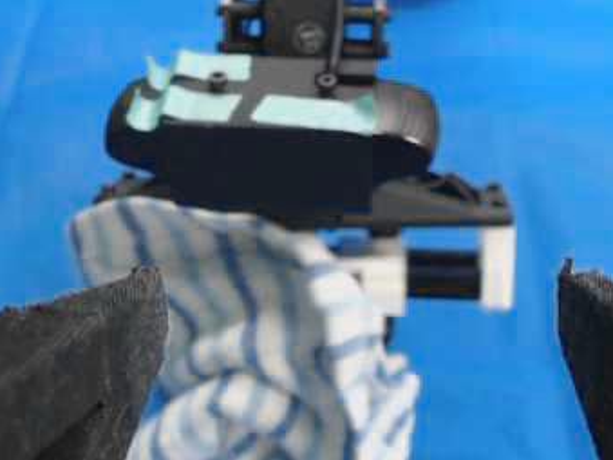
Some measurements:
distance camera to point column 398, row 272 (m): 0.363
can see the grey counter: no
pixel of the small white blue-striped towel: column 261, row 404
